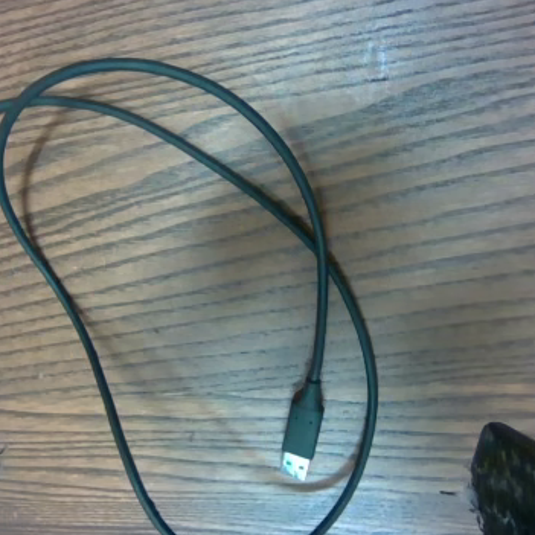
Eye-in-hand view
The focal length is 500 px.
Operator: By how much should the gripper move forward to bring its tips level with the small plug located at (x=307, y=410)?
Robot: 96 millimeters.
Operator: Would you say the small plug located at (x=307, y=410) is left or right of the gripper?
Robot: Right.
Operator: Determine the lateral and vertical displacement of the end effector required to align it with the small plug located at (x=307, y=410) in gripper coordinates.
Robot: Right: 30 millimeters, down: 75 millimeters.
